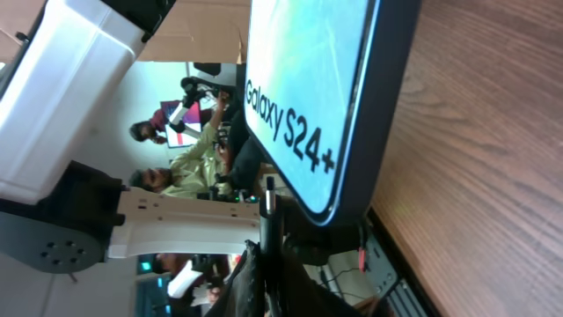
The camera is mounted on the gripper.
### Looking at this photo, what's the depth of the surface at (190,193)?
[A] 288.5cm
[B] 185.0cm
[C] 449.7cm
B

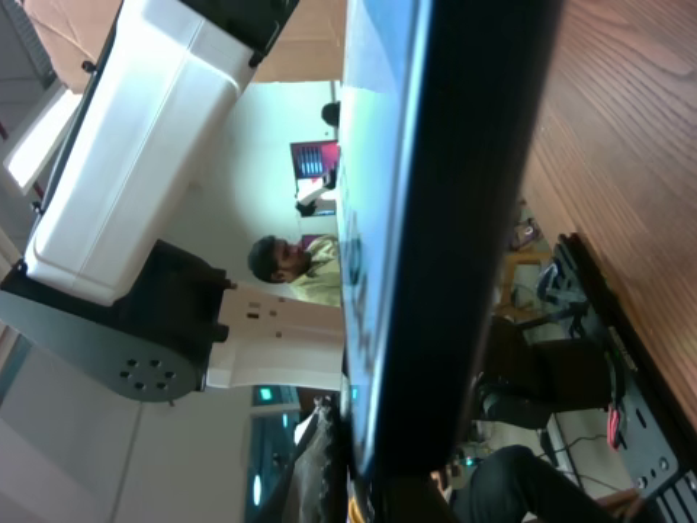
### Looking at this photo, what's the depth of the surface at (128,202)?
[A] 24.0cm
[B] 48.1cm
A

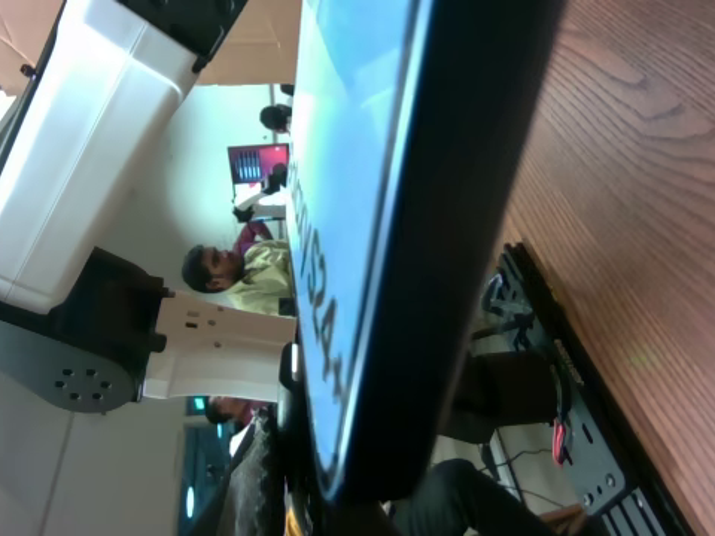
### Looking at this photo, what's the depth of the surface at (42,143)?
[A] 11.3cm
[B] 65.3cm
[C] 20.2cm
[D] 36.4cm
C

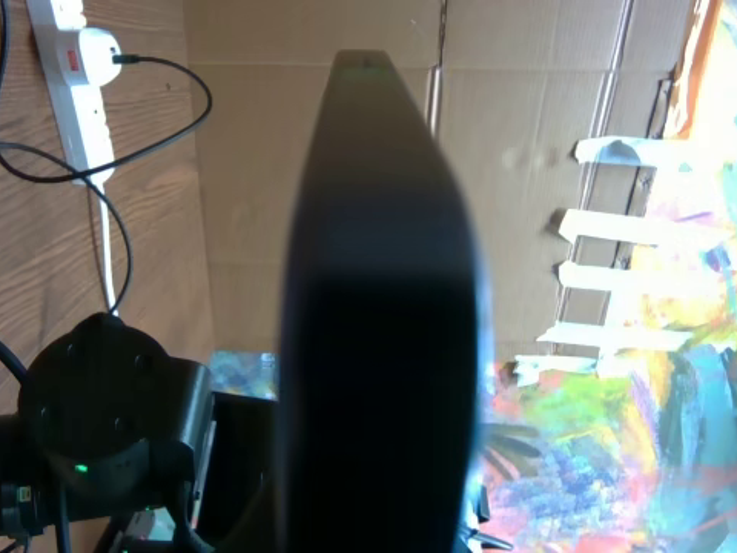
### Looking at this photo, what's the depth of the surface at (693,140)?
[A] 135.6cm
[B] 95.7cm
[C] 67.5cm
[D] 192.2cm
B

